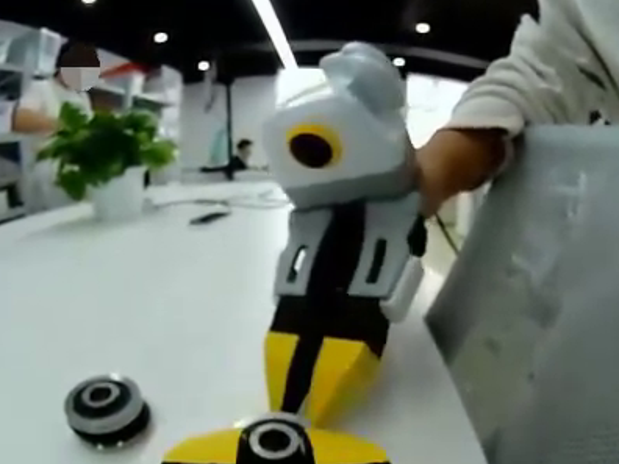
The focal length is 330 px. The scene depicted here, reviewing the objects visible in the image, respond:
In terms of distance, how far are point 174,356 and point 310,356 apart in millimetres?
98

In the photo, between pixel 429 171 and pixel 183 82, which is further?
pixel 183 82

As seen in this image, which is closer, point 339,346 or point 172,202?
point 339,346

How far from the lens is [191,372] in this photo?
17.9 cm

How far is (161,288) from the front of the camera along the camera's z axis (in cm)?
30.9

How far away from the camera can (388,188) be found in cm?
17.5

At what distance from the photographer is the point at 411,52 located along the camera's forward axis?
13.742 ft

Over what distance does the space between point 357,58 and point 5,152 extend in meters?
2.909

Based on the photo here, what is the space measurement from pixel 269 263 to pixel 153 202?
747mm

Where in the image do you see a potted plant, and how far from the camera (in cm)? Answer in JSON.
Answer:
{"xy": [107, 152], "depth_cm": 63.8}

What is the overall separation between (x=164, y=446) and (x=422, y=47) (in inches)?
199.22

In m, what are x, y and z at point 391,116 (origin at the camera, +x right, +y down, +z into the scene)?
(0.044, -0.062, 0.167)

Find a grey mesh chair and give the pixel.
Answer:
(605,364)

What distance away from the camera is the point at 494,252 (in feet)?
0.777

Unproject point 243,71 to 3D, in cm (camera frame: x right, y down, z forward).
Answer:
(-101.4, -271.0, 499.8)

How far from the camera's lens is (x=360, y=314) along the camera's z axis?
0.147m

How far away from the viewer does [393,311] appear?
147 millimetres

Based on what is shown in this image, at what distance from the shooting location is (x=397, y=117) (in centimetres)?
17.1

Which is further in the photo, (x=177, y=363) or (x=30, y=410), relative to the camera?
(x=177, y=363)
